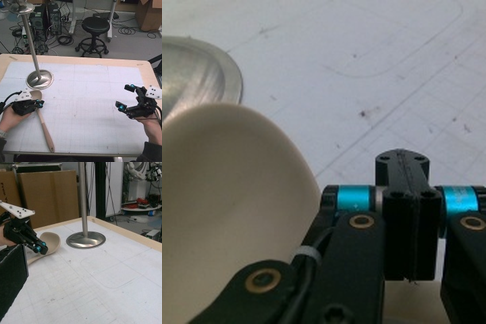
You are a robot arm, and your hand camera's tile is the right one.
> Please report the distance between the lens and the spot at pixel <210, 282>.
11.3 cm.
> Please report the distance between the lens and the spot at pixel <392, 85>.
18.3 cm.
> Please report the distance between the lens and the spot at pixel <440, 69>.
18.8 cm.
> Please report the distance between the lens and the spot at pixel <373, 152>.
15.3 cm.
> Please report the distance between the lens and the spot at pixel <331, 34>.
22.5 cm.
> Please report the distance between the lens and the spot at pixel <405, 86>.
18.1 cm.
